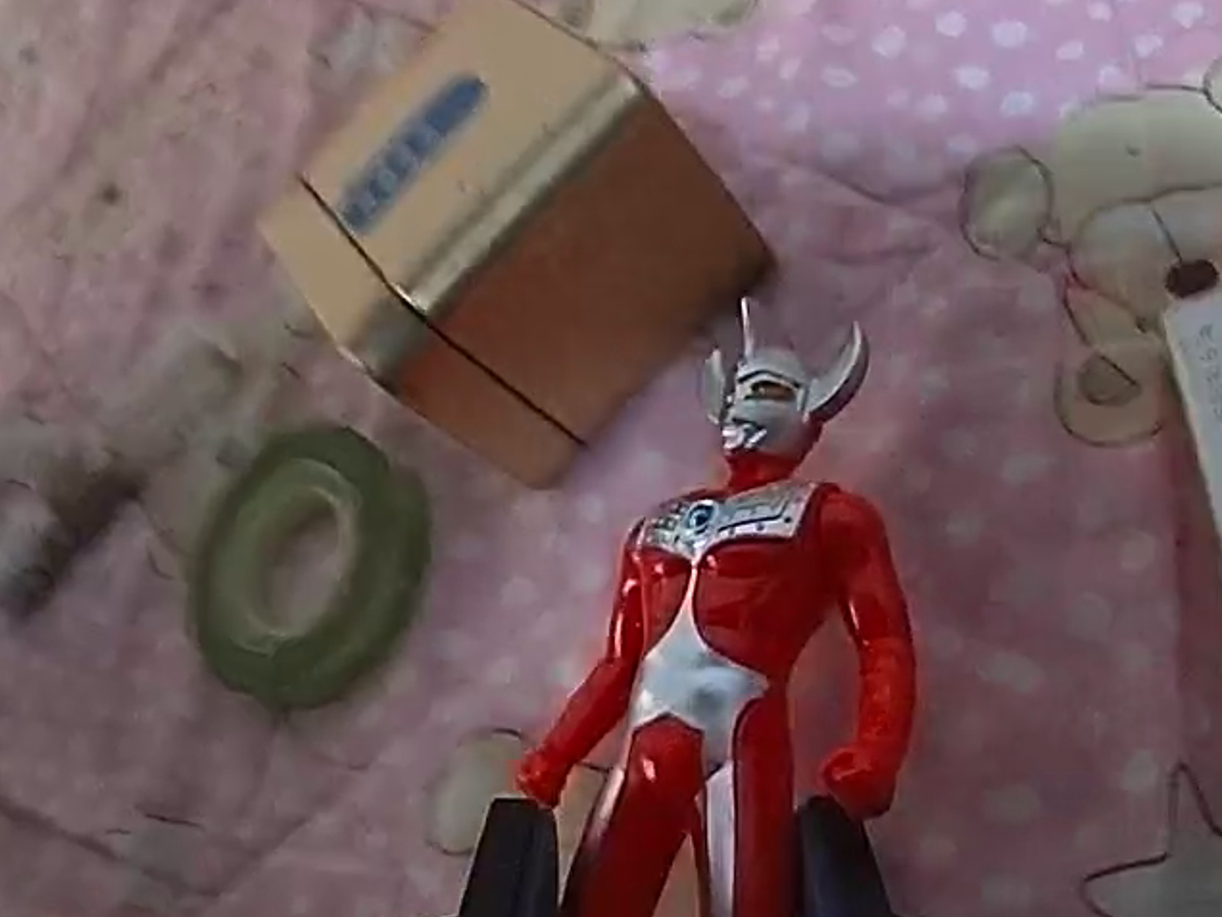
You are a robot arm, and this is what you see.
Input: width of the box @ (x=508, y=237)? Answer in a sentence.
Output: The box @ (x=508, y=237) measures 58 mm across.
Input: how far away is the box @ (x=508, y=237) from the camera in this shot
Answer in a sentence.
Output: The photo places the box @ (x=508, y=237) at a depth of 145 mm.
